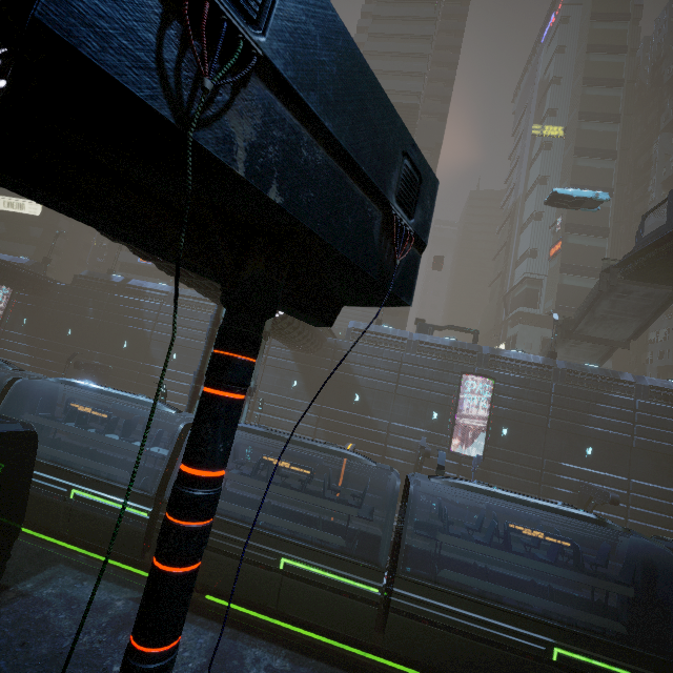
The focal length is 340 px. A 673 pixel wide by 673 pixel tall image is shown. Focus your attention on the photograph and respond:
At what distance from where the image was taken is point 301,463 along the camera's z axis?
28.7 m

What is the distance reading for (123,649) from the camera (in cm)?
952

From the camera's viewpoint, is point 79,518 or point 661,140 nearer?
point 79,518

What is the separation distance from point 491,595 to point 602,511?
20.1 meters

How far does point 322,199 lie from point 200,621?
14.5 m

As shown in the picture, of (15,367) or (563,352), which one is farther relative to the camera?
(563,352)

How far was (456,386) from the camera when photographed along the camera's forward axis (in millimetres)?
27891

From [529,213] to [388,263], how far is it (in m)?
60.3

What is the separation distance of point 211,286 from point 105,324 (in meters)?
27.4

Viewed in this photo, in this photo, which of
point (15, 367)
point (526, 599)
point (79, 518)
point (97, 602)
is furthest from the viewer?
point (15, 367)

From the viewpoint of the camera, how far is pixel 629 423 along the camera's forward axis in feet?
84.7

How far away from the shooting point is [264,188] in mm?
1671

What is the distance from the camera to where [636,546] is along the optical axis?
1145 centimetres

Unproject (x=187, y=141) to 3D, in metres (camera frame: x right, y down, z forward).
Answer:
(-0.57, -0.75, 1.29)

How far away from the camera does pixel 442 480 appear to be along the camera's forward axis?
1188cm

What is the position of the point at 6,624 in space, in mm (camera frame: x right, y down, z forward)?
(-9269, 8086, 9461)

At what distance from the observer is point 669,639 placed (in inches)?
381

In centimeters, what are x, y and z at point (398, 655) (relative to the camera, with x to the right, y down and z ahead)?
(198, 1025, 1080)

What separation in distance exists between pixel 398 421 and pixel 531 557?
16.8m

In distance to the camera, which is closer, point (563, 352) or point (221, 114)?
point (221, 114)

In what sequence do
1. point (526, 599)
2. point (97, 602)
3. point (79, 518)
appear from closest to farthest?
point (526, 599)
point (97, 602)
point (79, 518)

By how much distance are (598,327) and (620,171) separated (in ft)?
118

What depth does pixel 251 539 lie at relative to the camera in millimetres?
11336
